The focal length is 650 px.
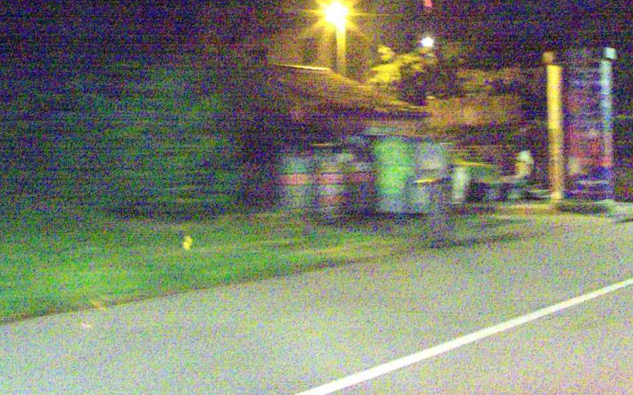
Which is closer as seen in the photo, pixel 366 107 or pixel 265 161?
pixel 265 161

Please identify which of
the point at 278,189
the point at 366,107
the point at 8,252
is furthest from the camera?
the point at 366,107

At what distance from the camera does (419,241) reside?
1126cm

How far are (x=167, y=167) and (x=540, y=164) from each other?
48.4ft

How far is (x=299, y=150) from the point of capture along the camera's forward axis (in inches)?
560

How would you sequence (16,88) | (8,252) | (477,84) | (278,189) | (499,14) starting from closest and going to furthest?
(8,252) < (16,88) < (278,189) < (477,84) < (499,14)

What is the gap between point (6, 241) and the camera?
30.8 feet

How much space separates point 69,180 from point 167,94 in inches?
97.2

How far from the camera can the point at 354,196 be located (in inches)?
612

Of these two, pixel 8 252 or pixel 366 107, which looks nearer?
pixel 8 252

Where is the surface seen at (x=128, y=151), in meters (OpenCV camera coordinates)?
(-3.39, -0.78, 11.38)

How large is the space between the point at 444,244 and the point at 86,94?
6.82m

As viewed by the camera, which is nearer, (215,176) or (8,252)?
(8,252)

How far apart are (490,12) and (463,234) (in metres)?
18.5

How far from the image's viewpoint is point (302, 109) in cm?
1640

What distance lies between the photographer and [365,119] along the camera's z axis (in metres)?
18.9

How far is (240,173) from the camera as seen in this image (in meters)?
12.6

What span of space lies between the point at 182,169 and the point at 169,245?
7.06 feet

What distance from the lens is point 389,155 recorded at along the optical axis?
16.2 meters

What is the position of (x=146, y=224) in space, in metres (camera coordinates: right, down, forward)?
(-3.05, 0.47, 11.50)

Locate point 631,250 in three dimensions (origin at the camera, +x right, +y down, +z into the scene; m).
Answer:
(4.79, 0.75, 11.06)

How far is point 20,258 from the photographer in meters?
8.05

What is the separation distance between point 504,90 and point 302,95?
34.9 feet
